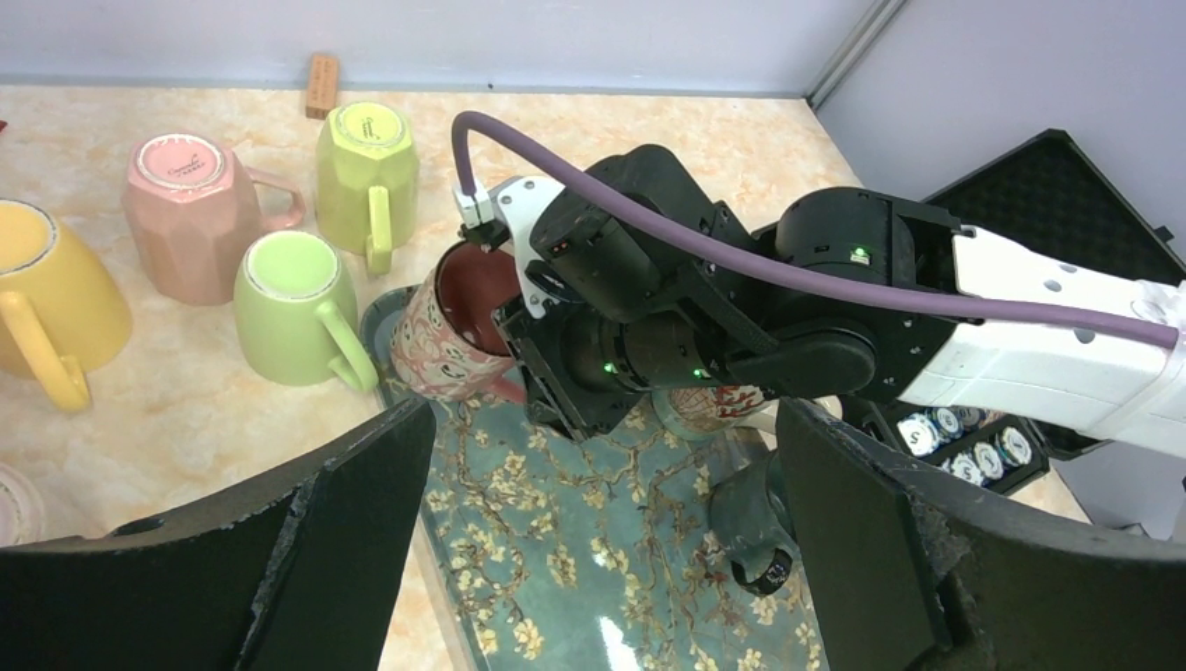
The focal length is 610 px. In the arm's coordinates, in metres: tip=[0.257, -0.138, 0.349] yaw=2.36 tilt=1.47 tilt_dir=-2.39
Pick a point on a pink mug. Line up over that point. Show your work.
Pink mug: at (190, 199)
Where the gripper would land: (436, 620)
Gap right in the picture ≈ -0.203 m
Gap up in the picture ≈ 0.217 m
Picture right, in the arm's axes = (cos(yaw), sin(yaw)) = (cos(2.36), sin(2.36)) = (-0.710, 0.704)
Picture up, in the arm's axes = (-sin(yaw), cos(yaw)) = (-0.704, -0.710)
Move = gap right × picture right + gap up × picture up = -0.203 × (-0.710, 0.704) + 0.217 × (-0.704, -0.710) = (-0.009, -0.297) m
New position = tip + move = (0.257, -0.138) + (-0.009, -0.297) = (0.248, -0.435) m
Distance to move = √((-0.009)² + (-0.297)²) = 0.297 m
Lined up already (within 0.02 m)? 0.297 ≥ 0.02, so no
